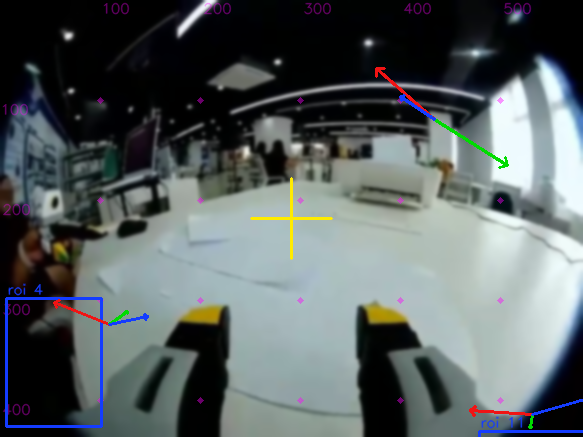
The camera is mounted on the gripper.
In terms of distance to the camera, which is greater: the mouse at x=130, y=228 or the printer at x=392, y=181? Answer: the printer
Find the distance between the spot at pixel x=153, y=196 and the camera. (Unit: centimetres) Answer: 74.6 centimetres
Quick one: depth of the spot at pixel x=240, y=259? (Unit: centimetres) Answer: 29.1 centimetres
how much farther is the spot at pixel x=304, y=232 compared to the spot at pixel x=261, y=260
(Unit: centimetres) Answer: 10.5 centimetres
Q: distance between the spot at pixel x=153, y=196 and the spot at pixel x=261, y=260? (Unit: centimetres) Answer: 79.4 centimetres
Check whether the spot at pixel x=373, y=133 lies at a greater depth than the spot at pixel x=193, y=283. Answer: yes
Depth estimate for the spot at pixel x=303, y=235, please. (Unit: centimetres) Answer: 38.3 centimetres
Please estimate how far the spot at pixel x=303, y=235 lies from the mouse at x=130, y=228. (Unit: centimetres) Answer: 46.4 centimetres
